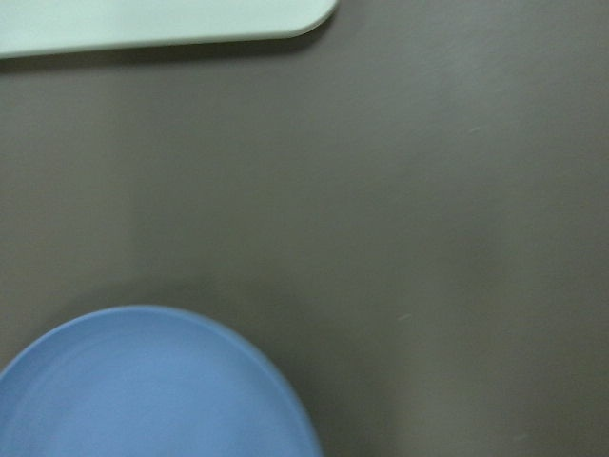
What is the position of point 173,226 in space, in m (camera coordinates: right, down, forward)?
(-0.085, -0.001, 0.282)

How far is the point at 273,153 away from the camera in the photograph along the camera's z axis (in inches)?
10.92

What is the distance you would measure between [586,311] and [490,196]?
81mm

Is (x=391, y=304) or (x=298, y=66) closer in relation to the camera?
(x=391, y=304)

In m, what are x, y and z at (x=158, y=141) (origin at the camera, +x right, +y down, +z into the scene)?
(-0.097, -0.056, 0.290)

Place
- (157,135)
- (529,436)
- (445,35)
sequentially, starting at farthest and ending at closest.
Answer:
(157,135) → (445,35) → (529,436)

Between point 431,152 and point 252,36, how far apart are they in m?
0.135

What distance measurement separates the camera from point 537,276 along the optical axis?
24.7 centimetres

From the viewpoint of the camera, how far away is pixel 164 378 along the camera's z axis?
268mm

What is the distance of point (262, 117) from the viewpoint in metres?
0.281

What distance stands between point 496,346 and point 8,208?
0.325 meters

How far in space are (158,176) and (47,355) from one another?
130 millimetres

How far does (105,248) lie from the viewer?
0.287m

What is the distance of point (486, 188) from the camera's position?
257mm

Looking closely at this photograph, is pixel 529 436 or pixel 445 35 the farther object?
pixel 445 35

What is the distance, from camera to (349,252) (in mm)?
264

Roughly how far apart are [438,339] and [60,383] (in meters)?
0.232

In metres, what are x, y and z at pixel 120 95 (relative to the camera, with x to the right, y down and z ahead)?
(-0.125, -0.089, 0.296)

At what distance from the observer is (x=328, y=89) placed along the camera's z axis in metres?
0.276

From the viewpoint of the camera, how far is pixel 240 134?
282 millimetres

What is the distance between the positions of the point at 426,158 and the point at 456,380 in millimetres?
129

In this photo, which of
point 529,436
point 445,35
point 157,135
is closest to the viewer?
point 529,436
